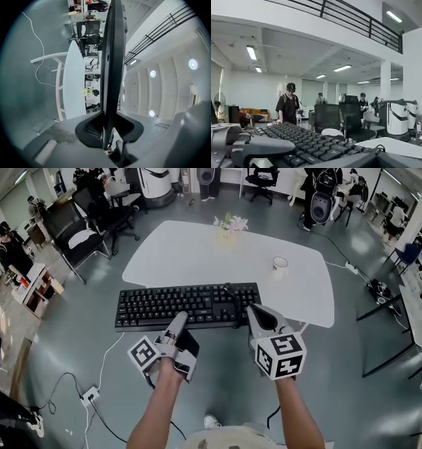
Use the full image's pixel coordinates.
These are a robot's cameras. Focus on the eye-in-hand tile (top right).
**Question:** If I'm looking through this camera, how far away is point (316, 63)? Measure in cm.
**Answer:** Roughly 454.2cm.

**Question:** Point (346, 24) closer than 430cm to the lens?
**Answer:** yes

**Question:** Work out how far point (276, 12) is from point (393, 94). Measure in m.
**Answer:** Around 5.313m.

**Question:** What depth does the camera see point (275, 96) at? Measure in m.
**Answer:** Looks like 6.869m.

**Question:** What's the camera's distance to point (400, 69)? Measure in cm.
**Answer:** Around 394.4cm.

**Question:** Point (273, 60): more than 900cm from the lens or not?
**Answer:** no

